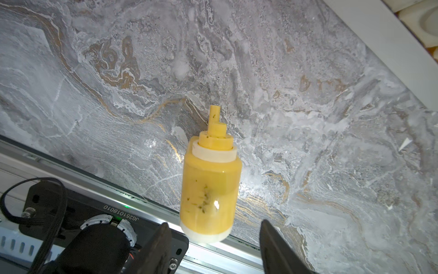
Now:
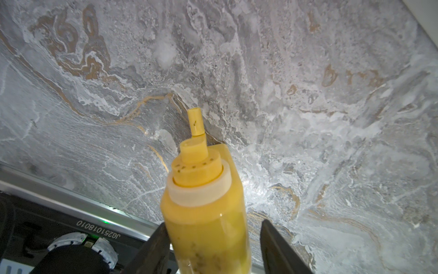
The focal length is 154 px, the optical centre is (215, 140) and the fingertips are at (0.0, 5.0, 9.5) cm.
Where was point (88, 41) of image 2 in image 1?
[125, 61]
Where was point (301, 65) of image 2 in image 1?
[283, 76]
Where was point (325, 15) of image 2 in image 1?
[297, 40]
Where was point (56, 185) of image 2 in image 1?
[88, 174]
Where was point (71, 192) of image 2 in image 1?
[101, 180]
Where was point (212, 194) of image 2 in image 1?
[224, 158]
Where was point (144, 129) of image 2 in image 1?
[162, 126]
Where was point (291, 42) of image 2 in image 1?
[274, 59]
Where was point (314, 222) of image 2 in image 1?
[302, 205]
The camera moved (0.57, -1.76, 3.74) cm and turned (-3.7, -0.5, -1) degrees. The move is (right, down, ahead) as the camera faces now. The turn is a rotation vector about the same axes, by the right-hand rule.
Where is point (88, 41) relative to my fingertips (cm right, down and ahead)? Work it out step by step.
In image 1: (125, 61)
Lens distortion: small
Corrected for the turn = (125, 61) rotated by (3.7, 0.5, 1) degrees = (125, 47)
Parallax in x = 125 − 88 = 37 px
Pixels from centre = 125 − 215 = -90 px
Depth = (focal length × move right − pixels from centre × move ahead) / parallax = (154 × 0.57 − (-90) × 3.74) / 37 = (87.78 − (-336.6)) / 37 = 424.38 / 37 = 11.5 cm
Right of the camera ≈ -9.5 cm
Down from the camera ≈ -6.9 cm
From the fingertips = (right, down, depth) − fingertips = (-9.5, -6.9, 11.5) − (0.0, 5.0, 9.5) = (-9.5, -11.9, 2.0) cm
Between the fingers? no
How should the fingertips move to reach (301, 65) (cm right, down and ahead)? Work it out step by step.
In image 1: (283, 76)
Lens distortion: small, but non-square pixels can throw off triangulation
Estimated depth ≈ 12.9 cm
Right of the camera ≈ 7.3 cm
Down from the camera ≈ -5.9 cm
From the fingertips = (right, down, depth) − fingertips = (7.3, -5.9, 12.9) − (0.0, 5.0, 9.5) = (7.3, -10.9, 3.4) cm
Between the fingers? no
